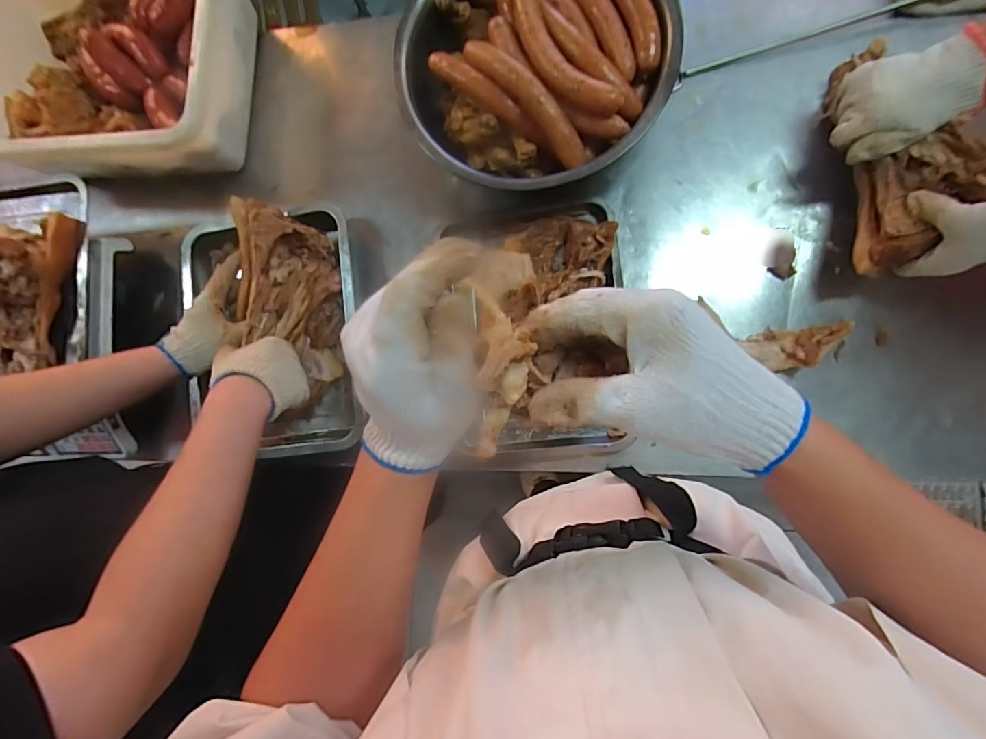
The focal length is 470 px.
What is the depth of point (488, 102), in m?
0.570
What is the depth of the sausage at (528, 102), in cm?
57.1
